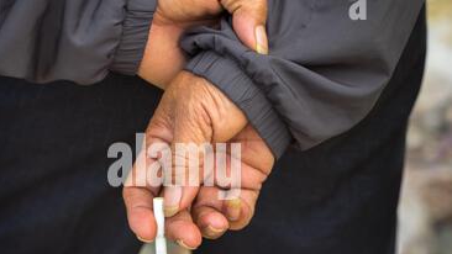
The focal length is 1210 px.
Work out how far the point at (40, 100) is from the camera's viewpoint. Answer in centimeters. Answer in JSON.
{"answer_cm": 95.0}
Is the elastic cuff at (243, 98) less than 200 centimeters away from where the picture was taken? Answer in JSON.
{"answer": true}
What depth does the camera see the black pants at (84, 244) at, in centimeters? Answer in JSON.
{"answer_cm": 103.0}
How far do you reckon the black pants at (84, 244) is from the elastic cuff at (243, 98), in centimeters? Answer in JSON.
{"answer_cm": 27.1}
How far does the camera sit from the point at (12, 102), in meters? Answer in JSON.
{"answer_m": 0.956}
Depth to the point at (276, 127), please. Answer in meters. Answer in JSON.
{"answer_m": 0.835}
